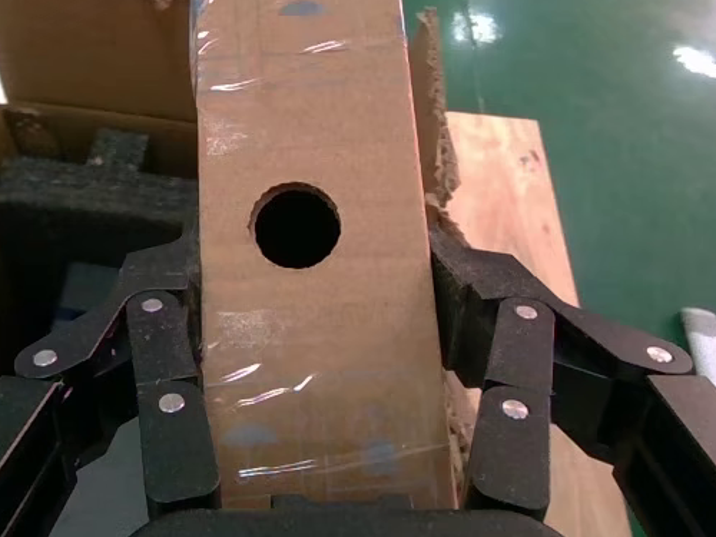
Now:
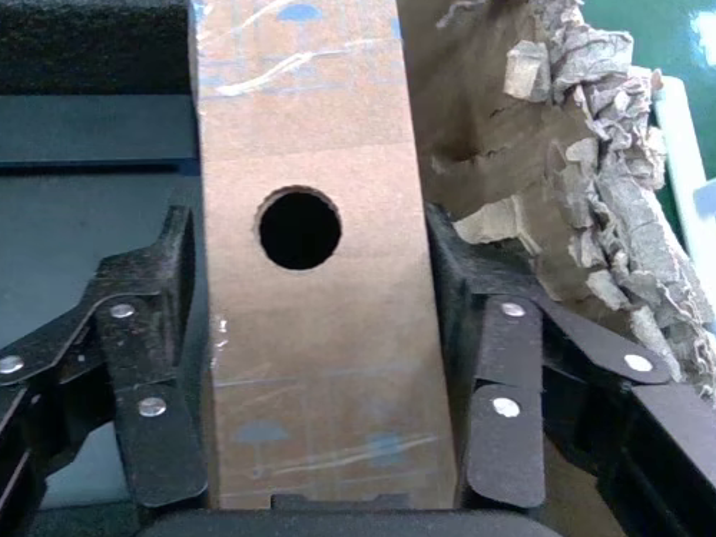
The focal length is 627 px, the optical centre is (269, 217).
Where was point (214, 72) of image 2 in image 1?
moved
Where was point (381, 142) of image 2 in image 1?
moved
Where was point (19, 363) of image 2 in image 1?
on the gripper
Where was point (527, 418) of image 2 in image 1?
on the gripper
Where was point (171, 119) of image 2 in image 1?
hidden
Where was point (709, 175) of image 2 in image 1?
out of view
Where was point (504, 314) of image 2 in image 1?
on the gripper
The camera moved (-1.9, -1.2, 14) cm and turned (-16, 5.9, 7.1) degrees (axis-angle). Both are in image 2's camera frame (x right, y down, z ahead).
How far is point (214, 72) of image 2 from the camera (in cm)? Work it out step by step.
Same point in image 1: it moved, so can't triangulate
Depth: about 13.9 cm
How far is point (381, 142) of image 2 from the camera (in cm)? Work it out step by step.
Same point in image 1: it moved, so can't triangulate
Depth: about 13.8 cm
